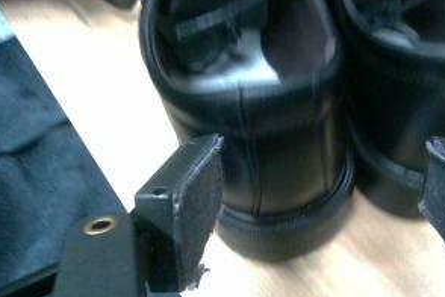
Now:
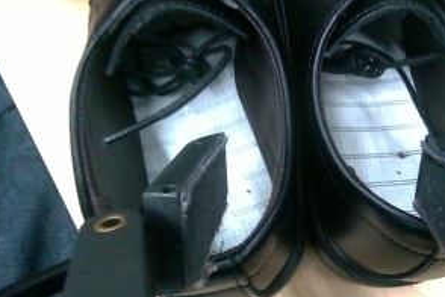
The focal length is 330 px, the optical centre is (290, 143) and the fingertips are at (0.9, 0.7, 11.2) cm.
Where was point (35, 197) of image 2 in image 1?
[76, 202]
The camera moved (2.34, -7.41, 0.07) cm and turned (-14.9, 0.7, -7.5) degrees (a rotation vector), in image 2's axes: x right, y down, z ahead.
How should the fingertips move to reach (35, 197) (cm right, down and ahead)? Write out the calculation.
Match in image 1: (76, 202)
Lens distortion: small
With the camera's turn undone = (76, 202) rotated by (14.9, -0.7, 7.5) degrees = (70, 87)
Disparity in y = 87 - 197 = -110 px
Pixels from centre = 87 - 143 = -56 px
Depth = (focal length * move down - pixels from centre * move ahead) / disparity = (330 * (-7.41) - (-56) * 0.07) / (-110) = (-2445.3 - (-3.92)) / (-110) = -2441.38 / (-110) = 22.2 cm
Right of the camera ~ -17.3 cm
Down from the camera ~ 3.7 cm
From the fingertips = (right, down, depth) - fingertips = (-17.3, 3.7, 22.2) - (0.9, 0.7, 11.2) = (-18.2, 3.0, 11.0) cm
If I closed now, would that point be between the fingertips? no
